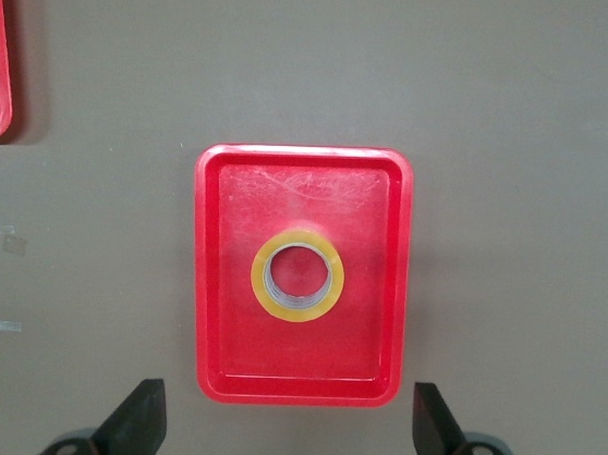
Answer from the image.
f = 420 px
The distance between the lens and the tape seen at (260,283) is 50.6cm.
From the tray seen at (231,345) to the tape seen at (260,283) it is 12.0cm.
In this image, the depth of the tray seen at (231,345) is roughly 56.8cm.
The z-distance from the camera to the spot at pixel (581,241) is 53.3cm.
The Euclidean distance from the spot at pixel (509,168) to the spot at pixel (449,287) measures 17.2cm.
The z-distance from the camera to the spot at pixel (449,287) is 54.8cm.
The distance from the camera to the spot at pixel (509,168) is 52.8cm.
